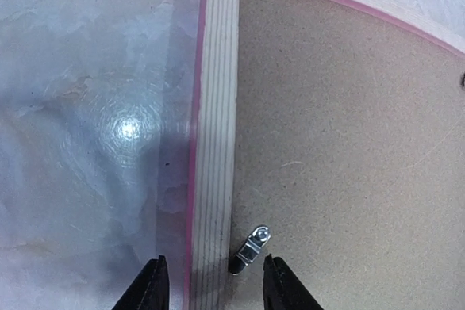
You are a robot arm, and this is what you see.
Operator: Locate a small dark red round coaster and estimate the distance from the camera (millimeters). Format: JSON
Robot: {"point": null, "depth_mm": null}
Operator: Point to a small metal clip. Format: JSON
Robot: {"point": [251, 249]}
